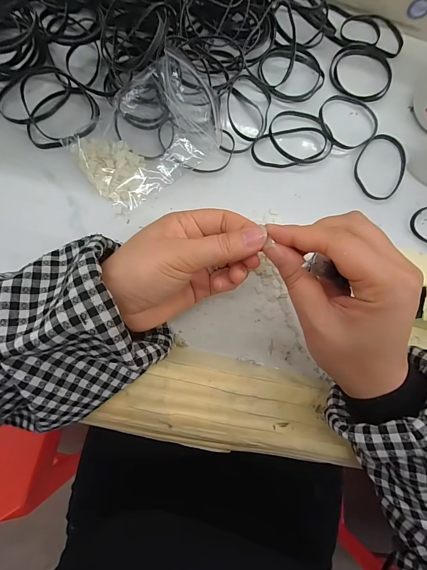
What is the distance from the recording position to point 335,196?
0.280 metres

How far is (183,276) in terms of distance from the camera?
0.184 metres

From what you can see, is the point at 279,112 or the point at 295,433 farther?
the point at 279,112

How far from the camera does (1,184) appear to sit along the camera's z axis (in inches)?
10.03

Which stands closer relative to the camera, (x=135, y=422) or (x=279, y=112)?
(x=135, y=422)

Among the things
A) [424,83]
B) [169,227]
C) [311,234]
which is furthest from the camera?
[424,83]

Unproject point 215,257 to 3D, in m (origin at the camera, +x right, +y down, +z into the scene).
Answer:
(0.001, -0.017, 0.183)

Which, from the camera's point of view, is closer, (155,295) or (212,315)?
(155,295)

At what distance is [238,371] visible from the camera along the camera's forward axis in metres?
0.243

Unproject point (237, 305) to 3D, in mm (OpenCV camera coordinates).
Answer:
(21, 18, 255)

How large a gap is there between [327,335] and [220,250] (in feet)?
0.271

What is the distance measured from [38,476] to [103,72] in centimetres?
61.3

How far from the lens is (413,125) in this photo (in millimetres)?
293

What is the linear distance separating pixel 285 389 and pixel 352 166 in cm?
22.3

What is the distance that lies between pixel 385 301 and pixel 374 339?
2.3 cm

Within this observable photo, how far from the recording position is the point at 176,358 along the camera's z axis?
0.242 meters

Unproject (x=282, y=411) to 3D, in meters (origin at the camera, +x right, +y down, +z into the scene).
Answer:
(0.058, 0.106, 0.244)

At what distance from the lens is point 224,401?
23.5 cm

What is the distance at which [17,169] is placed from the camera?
0.258m

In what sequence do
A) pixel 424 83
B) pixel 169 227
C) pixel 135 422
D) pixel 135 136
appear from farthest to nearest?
pixel 424 83 → pixel 135 136 → pixel 135 422 → pixel 169 227

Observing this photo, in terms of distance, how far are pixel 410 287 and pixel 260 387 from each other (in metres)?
0.140

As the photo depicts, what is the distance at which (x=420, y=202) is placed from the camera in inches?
11.31

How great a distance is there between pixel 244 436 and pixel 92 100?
326 millimetres
